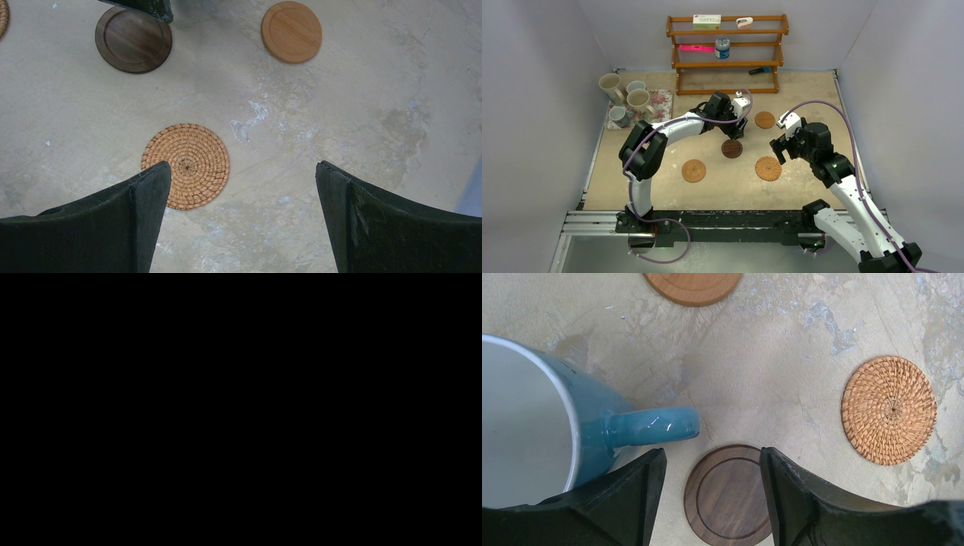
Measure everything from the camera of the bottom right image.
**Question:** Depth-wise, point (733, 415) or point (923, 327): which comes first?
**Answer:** Point (733, 415).

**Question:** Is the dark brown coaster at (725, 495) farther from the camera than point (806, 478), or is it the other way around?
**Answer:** The dark brown coaster at (725, 495).

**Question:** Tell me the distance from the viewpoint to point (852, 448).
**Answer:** Approximately 23.5 cm.

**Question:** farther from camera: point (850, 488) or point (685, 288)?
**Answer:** Point (850, 488).

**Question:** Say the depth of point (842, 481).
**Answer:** Approximately 23.3 cm.

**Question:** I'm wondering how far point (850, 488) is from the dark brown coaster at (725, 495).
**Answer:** Approximately 12.4 cm.

